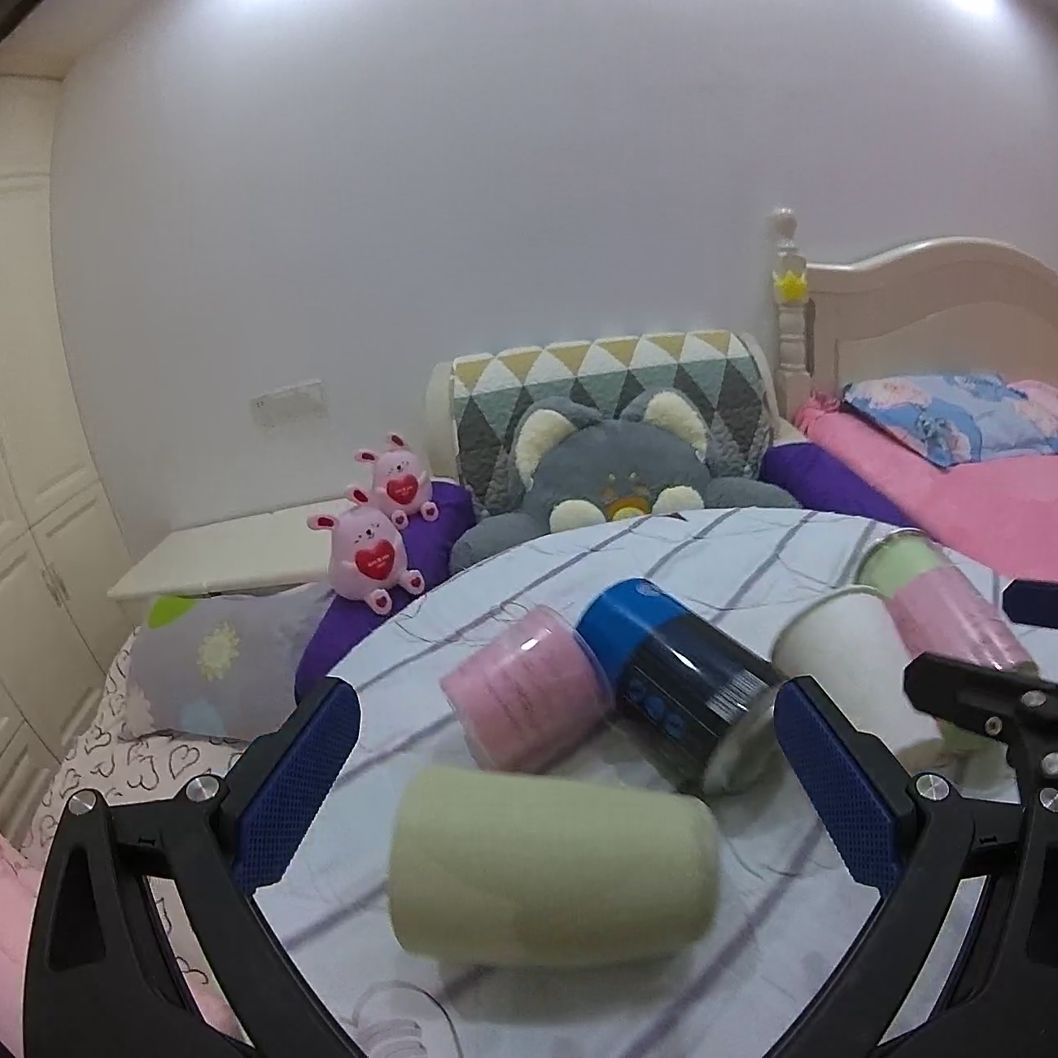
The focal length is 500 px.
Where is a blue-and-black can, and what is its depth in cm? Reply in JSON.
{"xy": [685, 681], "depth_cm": 20.8}
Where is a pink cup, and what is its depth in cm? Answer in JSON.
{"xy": [526, 696], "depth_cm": 22.5}
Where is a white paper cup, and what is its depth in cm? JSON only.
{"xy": [843, 640], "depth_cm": 20.3}
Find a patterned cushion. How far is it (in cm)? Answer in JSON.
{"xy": [712, 369], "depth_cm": 99.0}
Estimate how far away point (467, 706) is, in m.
0.219
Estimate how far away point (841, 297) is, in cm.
100.7
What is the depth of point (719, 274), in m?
1.035
